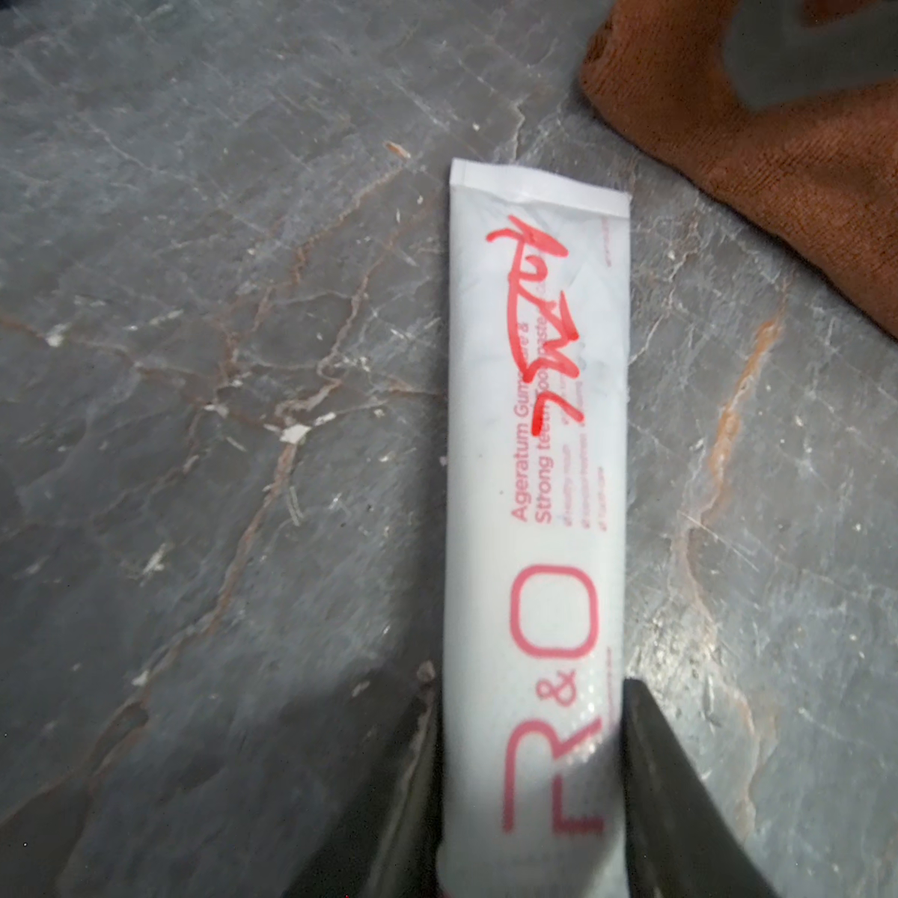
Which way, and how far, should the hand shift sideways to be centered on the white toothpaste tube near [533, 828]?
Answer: 0.2 cm right.
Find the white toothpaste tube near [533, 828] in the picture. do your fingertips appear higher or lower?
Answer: Higher.
